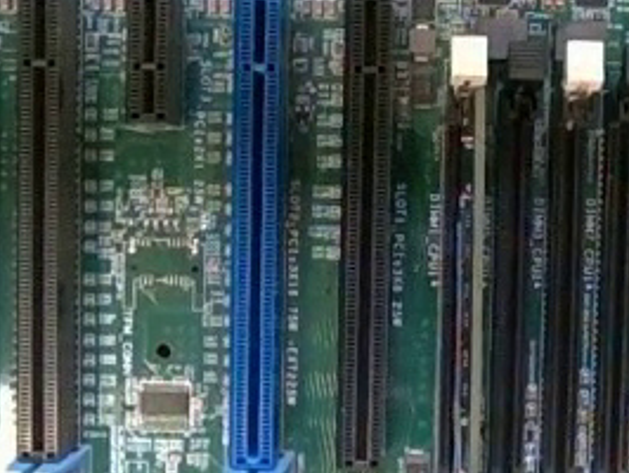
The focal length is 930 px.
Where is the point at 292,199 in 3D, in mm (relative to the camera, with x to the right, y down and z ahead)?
(-4, -7, 183)

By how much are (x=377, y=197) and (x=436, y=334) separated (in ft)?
0.098

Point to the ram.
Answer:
(467, 358)

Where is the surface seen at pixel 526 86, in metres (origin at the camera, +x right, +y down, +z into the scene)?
(0.037, -0.027, 0.162)

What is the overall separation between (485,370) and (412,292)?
0.82 inches

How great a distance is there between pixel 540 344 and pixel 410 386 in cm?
2.7

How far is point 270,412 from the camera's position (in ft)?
0.578

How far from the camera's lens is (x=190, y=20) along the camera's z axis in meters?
0.183

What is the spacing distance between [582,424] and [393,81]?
0.250ft

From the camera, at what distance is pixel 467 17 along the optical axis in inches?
7.01

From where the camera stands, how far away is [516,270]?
177 mm

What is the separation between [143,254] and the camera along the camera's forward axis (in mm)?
186

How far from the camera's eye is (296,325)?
0.184m

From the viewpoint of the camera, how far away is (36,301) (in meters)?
0.184

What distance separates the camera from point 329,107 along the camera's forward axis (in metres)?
0.182

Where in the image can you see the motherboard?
(178, 339)
